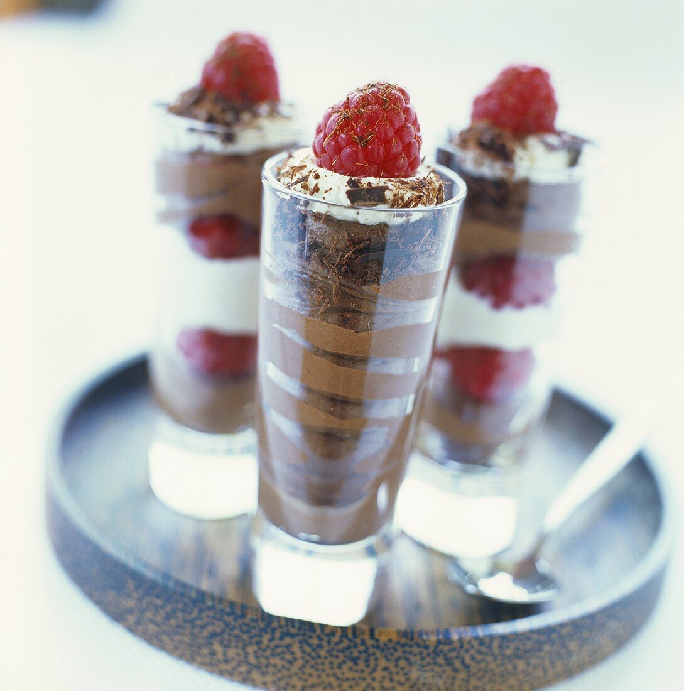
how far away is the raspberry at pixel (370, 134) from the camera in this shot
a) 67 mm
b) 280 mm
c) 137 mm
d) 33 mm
b

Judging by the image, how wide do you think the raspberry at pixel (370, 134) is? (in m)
0.024 m

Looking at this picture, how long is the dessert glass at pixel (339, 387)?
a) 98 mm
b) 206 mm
a

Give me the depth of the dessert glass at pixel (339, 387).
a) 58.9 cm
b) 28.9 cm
b

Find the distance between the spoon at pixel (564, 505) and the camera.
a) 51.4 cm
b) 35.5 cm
b

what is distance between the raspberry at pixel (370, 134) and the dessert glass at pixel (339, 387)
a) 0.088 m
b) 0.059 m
b

